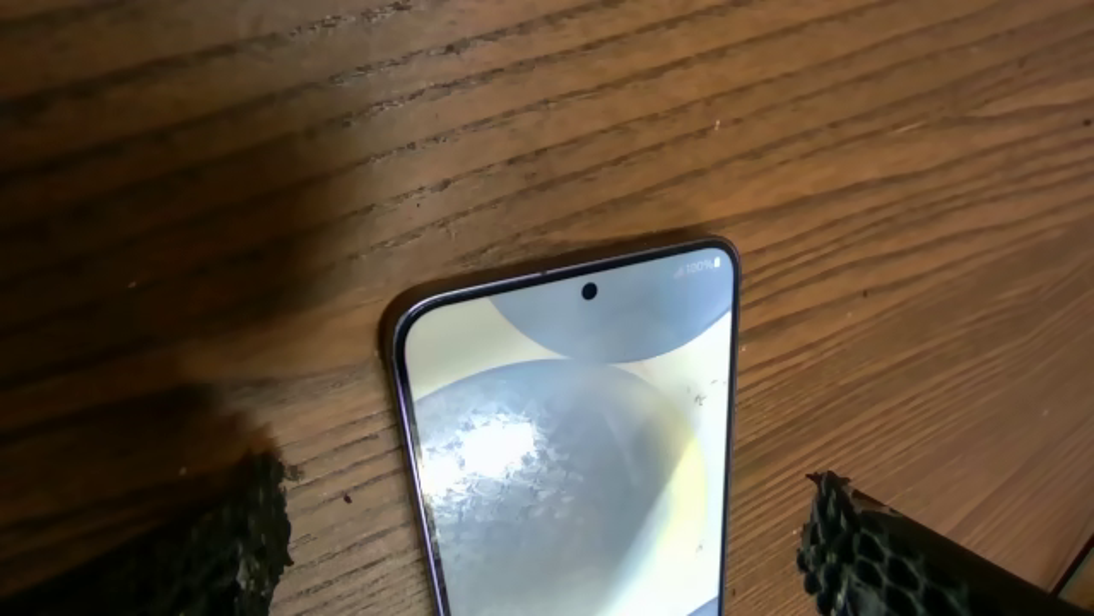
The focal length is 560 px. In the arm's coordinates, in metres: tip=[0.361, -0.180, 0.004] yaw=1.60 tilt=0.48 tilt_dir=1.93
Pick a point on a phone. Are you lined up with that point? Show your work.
Phone: pixel (564, 365)
Where the gripper would land: (507, 458)
Error right in the picture ≈ 0.013 m
Error up in the picture ≈ 0.018 m
Picture right, in the arm's axes = (cos(yaw), sin(yaw)) = (cos(1.60), sin(1.60)) = (-0.029, 1.000)
Picture up, in the arm's axes = (-sin(yaw), cos(yaw)) = (-1.000, -0.029)
Move = error right · picture right + error up · picture up = 0.013 · (-0.029, 1.000) + 0.018 · (-1.000, -0.029) = (-0.018, 0.012) m
Target = tip + move = (0.361, -0.180) + (-0.018, 0.012) = (0.343, -0.168) m
Distance to move = √((-0.018)² + 0.012²) = 0.022 m
Lined up (within 0.02 m)? 0.022 ≥ 0.02, so no
